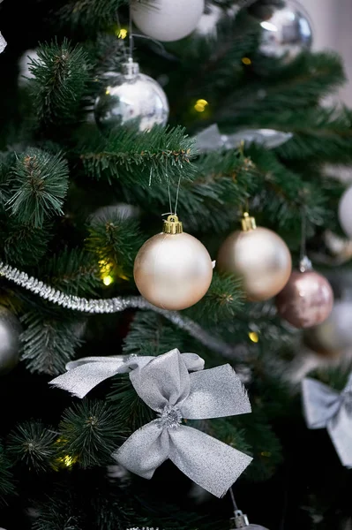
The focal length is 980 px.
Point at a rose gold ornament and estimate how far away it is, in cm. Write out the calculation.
Pixel: (173, 268)
Opposite edges: (172, 215), (174, 309)
Apparent size = √((174 − 172)² + (309 − 215)²) = 94 px
True size ≈ 7.2 cm
Depth = focal length × true size ÷ apparent size = 980 × 7.2 ÷ 94 = 75.1 cm
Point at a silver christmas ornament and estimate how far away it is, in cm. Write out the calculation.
Pixel: (131, 101)
Opposite edges: (94, 105), (166, 97)
Apparent size = √((166 − 94)² + (105 − 97)²) = 72 px
True size ≈ 6.0 cm
Depth = focal length × true size ÷ apparent size = 980 × 6.0 ÷ 72 = 81.7 cm
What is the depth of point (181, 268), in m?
0.750
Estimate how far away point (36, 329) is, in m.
0.812
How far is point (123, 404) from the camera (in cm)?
76.2
